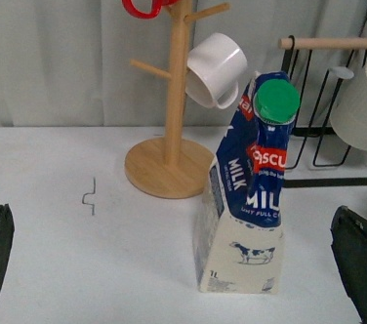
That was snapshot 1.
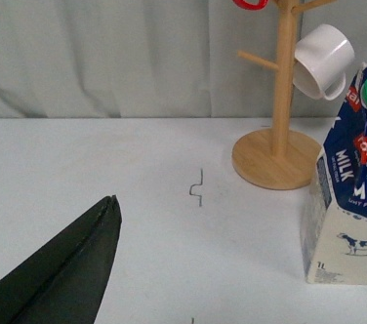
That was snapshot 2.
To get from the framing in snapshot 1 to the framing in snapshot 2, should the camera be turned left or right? left
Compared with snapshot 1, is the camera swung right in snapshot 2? no
